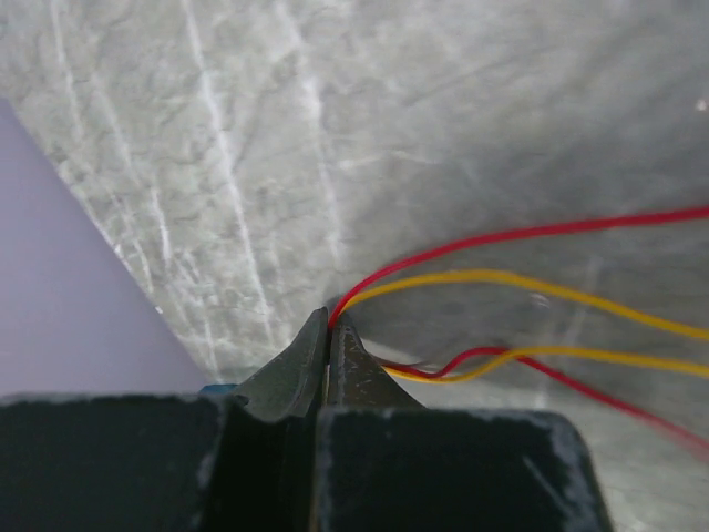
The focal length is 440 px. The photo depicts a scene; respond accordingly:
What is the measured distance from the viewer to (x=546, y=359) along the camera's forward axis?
0.389 ft

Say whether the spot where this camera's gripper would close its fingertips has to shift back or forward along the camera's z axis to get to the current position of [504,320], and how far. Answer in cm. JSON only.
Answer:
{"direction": "back", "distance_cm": 3.1}

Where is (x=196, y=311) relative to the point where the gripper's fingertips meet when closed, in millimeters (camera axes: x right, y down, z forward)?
(-67, 2, 52)

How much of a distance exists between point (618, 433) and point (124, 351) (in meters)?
0.24

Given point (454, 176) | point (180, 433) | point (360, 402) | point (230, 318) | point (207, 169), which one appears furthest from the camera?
point (230, 318)

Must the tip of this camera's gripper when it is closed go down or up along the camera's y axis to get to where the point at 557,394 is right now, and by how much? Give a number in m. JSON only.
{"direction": "down", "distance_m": 0.018}

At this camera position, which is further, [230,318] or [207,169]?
[230,318]

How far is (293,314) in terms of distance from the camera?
0.17 m

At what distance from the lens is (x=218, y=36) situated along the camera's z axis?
0.11 m

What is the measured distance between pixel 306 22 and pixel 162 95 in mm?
60

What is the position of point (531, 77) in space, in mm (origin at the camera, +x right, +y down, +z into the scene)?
(34, -37, 83)

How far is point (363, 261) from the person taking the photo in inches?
5.17

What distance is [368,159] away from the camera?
0.11 metres

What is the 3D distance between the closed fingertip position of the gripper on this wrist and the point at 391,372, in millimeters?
27

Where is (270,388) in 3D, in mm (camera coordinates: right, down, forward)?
(-15, 22, 81)

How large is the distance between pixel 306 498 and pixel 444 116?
0.260 feet

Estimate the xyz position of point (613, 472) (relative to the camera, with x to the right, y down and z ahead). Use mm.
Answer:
(79, 62, 130)

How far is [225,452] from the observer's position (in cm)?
3.6

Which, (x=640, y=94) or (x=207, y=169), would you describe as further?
(x=207, y=169)

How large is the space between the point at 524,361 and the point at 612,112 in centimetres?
7.0

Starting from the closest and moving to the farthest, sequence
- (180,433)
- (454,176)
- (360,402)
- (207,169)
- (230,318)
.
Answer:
(180,433) < (360,402) < (454,176) < (207,169) < (230,318)

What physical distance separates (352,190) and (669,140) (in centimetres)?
7.1

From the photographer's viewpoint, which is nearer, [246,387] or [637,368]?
[246,387]

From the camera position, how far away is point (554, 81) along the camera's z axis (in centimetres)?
8.1

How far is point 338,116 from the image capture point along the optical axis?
0.355 feet

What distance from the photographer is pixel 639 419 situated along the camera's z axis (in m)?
0.12

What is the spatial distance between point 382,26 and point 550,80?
0.04m
